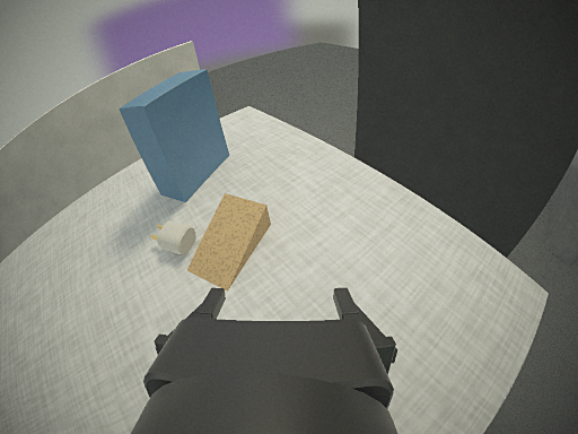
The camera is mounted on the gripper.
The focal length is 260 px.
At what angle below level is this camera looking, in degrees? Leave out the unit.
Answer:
47
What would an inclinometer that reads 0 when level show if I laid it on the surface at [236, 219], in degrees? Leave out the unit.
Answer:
19
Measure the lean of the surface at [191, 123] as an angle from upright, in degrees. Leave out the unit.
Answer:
0
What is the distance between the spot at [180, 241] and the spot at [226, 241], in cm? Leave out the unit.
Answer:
4.2
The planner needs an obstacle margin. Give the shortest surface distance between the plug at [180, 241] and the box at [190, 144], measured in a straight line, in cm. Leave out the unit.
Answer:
4.1
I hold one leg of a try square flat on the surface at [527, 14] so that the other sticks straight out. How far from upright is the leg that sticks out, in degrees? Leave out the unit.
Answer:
90
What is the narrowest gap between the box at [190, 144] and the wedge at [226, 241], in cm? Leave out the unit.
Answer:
6.0
